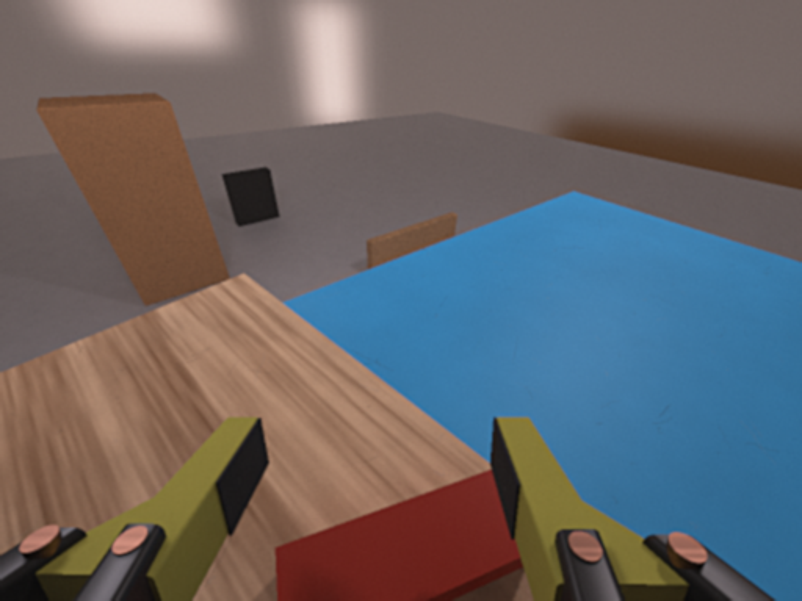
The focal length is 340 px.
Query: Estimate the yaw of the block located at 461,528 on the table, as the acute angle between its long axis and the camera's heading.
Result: 70 deg
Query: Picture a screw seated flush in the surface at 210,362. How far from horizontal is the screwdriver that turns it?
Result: 90 deg
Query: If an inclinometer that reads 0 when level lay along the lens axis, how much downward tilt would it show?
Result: 38 deg
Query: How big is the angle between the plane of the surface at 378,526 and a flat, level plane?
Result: 0 deg
